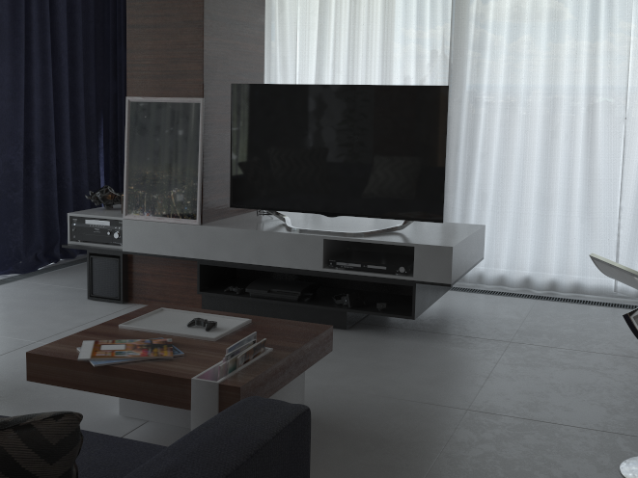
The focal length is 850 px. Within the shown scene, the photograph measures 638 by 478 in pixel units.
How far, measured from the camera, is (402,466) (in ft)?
9.36

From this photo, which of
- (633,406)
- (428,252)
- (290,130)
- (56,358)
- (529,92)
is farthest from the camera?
(529,92)

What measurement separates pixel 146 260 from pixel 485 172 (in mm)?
2279

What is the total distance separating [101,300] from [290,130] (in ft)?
4.99

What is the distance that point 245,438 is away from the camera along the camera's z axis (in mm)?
1739

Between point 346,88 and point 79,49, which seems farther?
point 79,49

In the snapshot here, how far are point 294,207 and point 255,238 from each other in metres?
0.29

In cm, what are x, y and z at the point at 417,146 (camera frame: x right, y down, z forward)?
(51, -48, 441)

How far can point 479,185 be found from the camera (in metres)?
5.65

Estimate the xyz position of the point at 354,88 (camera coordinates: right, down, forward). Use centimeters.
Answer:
(19, -80, 448)

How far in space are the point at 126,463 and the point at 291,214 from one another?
10.9 ft

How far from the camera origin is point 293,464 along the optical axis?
1894 millimetres

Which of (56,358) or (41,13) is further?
(41,13)

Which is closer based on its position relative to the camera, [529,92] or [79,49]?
[529,92]

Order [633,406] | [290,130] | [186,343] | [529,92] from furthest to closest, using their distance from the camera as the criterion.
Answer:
[529,92] → [290,130] → [633,406] → [186,343]

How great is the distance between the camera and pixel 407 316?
4335 mm

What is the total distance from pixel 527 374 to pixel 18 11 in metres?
3.98

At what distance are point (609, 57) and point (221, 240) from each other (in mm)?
2627

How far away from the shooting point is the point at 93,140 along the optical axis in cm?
646

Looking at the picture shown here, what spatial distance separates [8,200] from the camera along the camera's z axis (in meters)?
5.65

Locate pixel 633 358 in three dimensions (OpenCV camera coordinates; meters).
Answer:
(1.51, 0.57, 4.18)

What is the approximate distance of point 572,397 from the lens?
11.8 ft

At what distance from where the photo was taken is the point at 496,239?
5632 millimetres
